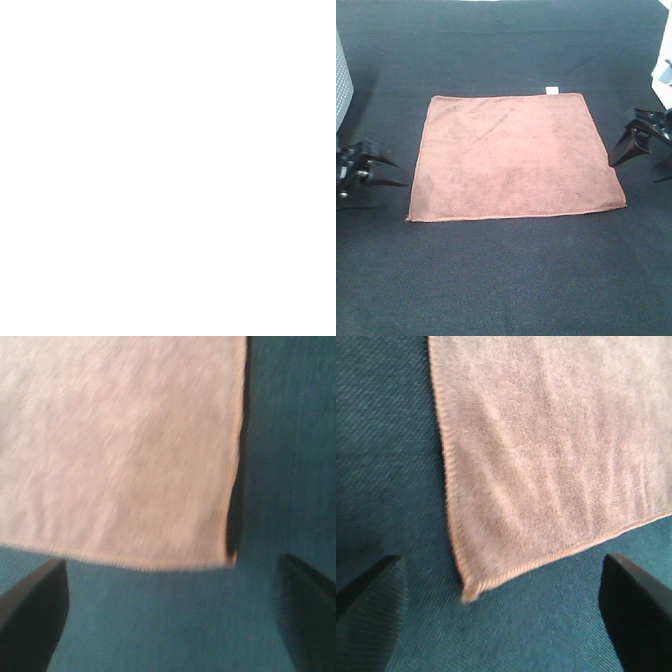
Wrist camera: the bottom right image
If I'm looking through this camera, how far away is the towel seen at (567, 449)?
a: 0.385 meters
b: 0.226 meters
b
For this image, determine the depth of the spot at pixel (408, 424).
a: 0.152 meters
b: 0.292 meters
a
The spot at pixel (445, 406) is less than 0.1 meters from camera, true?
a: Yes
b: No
b
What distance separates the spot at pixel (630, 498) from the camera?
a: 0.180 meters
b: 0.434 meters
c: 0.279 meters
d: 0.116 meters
c
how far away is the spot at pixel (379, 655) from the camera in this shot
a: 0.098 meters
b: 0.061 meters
a
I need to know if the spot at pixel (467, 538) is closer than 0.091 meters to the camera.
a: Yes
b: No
b
